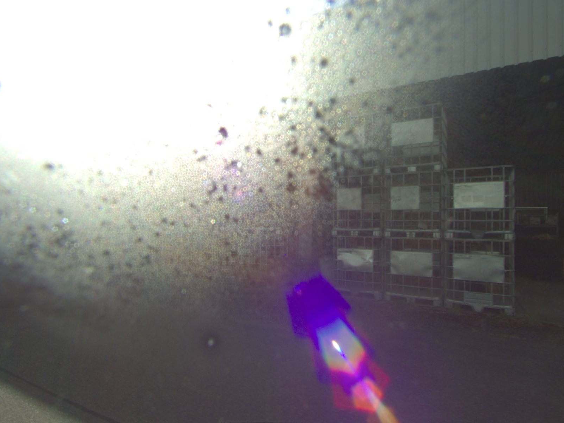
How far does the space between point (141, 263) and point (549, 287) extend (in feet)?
36.3

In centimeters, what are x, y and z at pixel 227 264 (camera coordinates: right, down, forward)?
(-152, 141, 947)

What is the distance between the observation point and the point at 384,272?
807 cm

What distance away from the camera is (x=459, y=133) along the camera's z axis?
44.0 feet

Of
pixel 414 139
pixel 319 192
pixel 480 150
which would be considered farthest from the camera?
pixel 480 150

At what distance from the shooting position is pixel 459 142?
566 inches

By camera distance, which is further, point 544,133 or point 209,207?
point 544,133

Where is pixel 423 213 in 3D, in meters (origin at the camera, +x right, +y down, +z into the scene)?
(2.88, 0.03, 7.24)

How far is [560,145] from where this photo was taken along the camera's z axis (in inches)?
558

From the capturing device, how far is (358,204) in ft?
22.2

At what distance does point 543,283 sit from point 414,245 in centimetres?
427

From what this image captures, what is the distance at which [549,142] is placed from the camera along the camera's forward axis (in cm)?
1383

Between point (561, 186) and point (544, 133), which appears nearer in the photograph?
point (544, 133)

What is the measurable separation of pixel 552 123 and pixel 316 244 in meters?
10.2

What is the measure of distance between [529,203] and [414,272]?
48.6 ft

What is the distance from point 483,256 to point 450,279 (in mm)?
829

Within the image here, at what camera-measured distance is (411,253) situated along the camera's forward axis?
294 inches

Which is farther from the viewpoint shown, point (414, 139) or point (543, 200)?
point (543, 200)

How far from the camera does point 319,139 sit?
7.61 m

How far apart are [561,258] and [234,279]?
27.4ft

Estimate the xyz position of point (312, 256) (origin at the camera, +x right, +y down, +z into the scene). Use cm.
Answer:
(62, 89, 718)

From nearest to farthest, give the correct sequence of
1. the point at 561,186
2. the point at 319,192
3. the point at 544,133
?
the point at 319,192, the point at 544,133, the point at 561,186

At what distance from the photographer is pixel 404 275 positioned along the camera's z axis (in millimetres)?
6363
